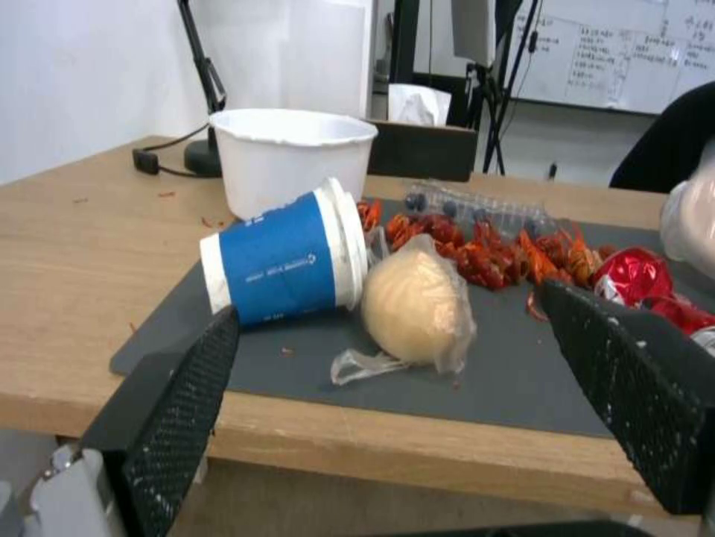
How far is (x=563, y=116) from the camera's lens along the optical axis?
2572 mm

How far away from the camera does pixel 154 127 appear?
2.740ft

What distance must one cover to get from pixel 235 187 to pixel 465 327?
0.315 metres

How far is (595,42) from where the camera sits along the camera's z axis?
7.435ft

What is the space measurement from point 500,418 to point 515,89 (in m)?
2.537

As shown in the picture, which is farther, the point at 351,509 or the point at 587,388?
the point at 351,509

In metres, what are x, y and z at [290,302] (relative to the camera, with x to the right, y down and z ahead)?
(-0.052, 0.019, 0.291)

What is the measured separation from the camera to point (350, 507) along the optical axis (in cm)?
105.9

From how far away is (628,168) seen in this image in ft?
5.549

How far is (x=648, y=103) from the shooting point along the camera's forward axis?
7.770 ft

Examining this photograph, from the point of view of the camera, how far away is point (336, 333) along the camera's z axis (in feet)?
1.007

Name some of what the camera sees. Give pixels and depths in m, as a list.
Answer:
- blue cup (284,253): 0.282 m

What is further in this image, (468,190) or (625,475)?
(468,190)

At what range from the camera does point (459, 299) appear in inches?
10.88

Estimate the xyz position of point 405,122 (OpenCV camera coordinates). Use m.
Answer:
(0.095, -0.212, 0.693)

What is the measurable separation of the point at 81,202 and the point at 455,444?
1.765 feet

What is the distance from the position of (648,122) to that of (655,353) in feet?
10.777
